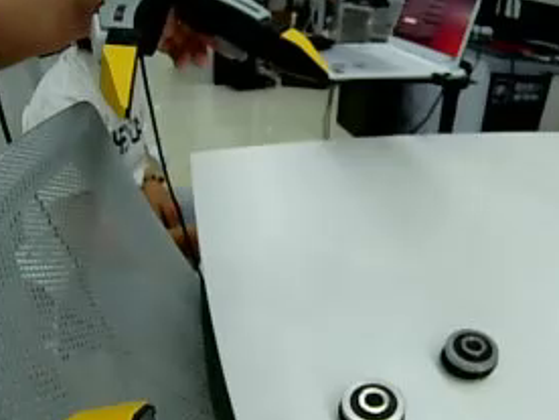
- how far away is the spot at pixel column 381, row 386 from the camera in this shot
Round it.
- 26 centimeters.
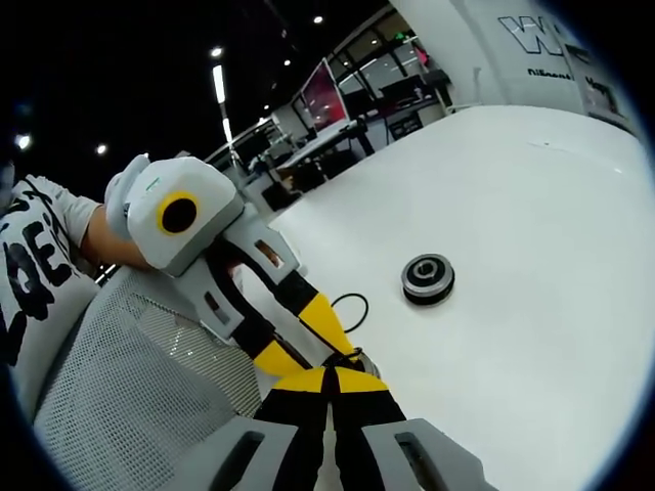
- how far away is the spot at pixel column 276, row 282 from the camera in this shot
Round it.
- 13 centimeters.
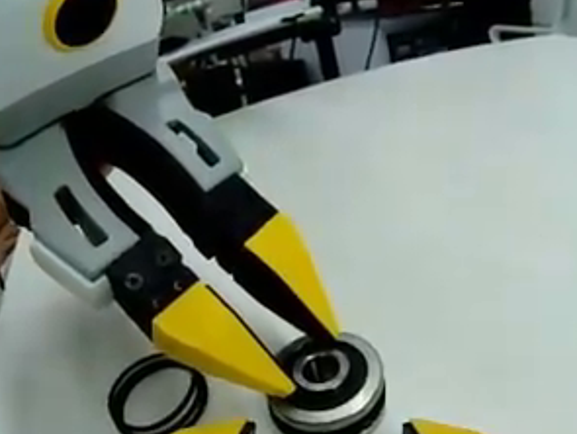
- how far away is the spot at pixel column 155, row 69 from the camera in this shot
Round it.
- 17 centimeters.
